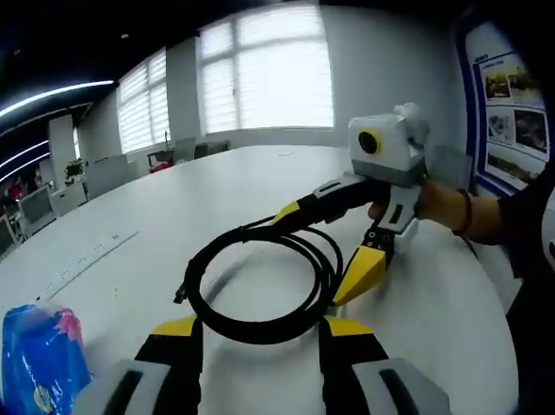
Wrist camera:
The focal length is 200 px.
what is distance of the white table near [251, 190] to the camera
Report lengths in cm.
about 47.8 cm

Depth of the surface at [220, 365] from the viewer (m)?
about 0.105 m

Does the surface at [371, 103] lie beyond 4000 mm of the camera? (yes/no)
no

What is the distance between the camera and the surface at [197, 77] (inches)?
about 86.7 in

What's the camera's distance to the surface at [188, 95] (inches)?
about 93.2 in

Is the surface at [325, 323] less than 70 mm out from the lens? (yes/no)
no

